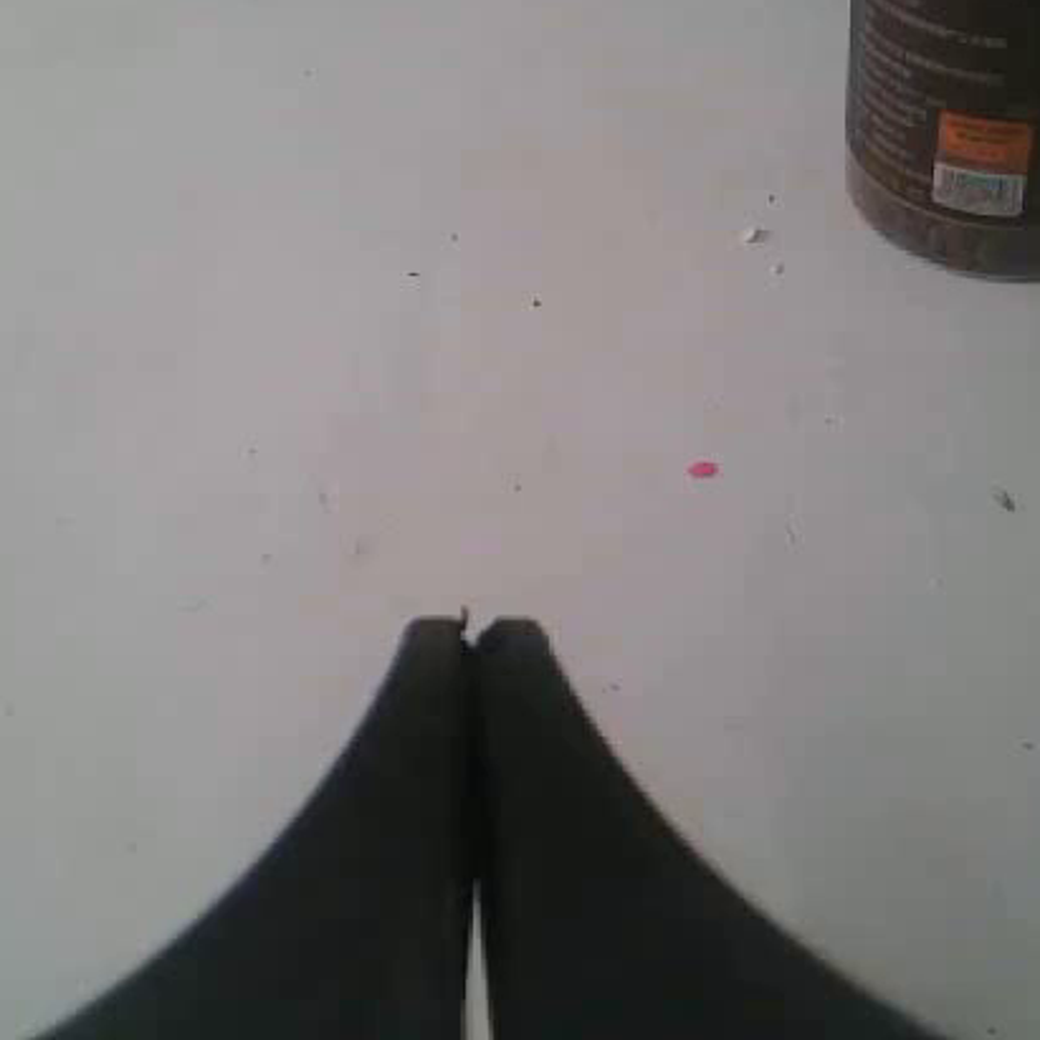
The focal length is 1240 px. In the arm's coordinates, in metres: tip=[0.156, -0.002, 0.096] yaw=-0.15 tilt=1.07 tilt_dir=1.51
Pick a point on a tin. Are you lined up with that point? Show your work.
Tin: at (1018, 39)
Going straight down, the gripper lands at: (586, 1032)
Error right in the picture ≈ 0.102 m
Error up in the picture ≈ 0.158 m
Picture right, in the arm's axes = (cos(yaw), sin(yaw)) = (cos(-0.15), sin(-0.15)) = (0.989, -0.149)
Picture up, in the arm's axes = (-sin(yaw), cos(yaw)) = (0.149, 0.989)
Move = error right · picture right + error up · picture up = 0.102 · (0.989, -0.149) + 0.158 · (0.149, 0.989) = (0.124, 0.141) m
New position = tip + move = (0.156, -0.002) + (0.124, 0.141) = (0.280, 0.139) m
Length of the move = √(0.124² + 0.141²) = 0.188 m
Lined up (within 0.02 m)? 0.188 ≥ 0.02, so no
